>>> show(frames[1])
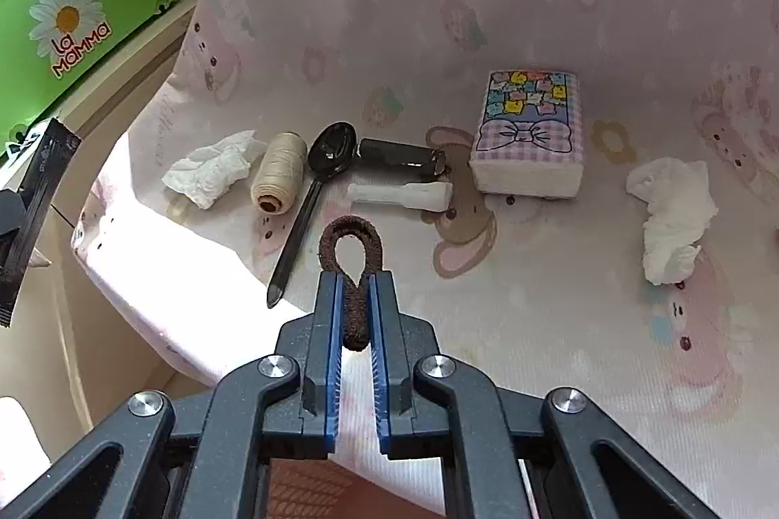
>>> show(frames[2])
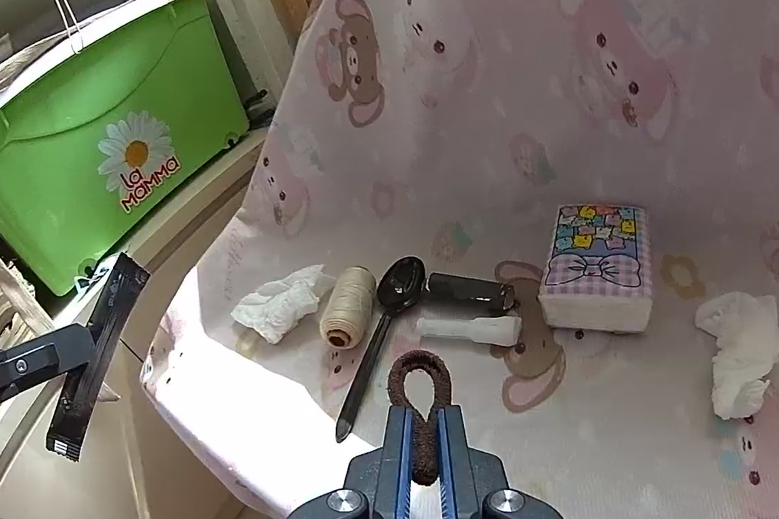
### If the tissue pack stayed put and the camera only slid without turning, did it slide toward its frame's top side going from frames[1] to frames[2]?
yes

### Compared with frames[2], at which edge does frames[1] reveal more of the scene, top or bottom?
bottom

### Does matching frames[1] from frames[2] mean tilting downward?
yes

